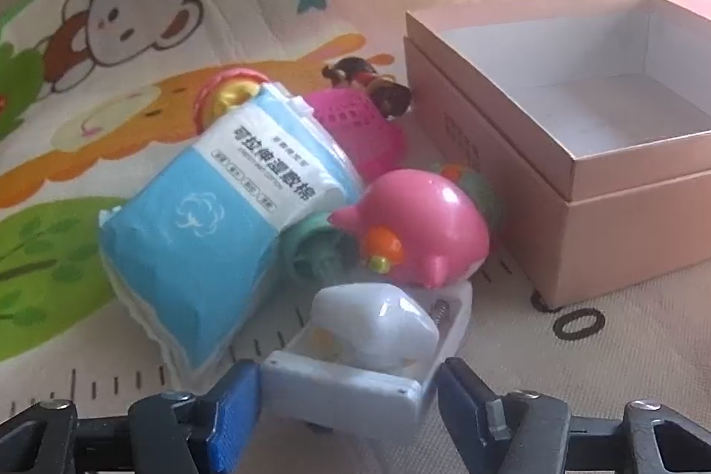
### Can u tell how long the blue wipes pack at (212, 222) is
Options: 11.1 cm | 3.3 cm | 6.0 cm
11.1 cm

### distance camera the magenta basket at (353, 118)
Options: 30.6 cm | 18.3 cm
30.6 cm

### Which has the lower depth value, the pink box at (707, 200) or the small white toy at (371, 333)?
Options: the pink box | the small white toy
the small white toy

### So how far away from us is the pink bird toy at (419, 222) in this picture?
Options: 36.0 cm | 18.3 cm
18.3 cm

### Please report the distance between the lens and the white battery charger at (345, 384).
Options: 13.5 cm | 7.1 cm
13.5 cm

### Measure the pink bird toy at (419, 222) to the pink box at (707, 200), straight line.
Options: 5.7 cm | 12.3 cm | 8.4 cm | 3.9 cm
12.3 cm

